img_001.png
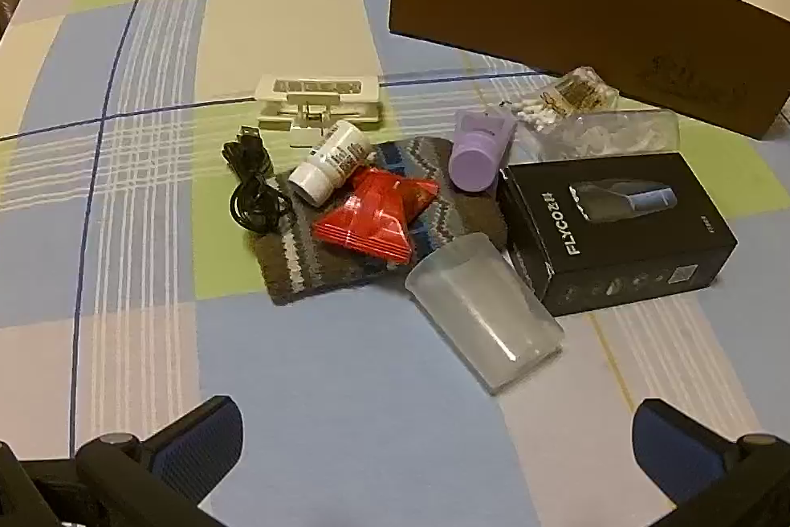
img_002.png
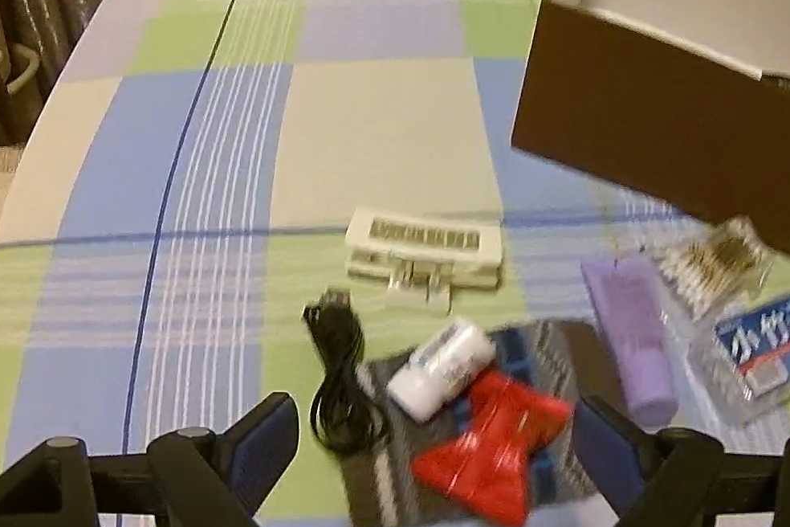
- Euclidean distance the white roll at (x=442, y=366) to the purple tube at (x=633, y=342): 4.3 inches.
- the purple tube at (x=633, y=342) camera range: 11.8 inches.
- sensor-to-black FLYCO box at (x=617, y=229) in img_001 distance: 12.5 inches.
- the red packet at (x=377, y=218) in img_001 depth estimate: 12.0 inches.
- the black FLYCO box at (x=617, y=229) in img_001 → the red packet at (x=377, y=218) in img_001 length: 5.1 inches.
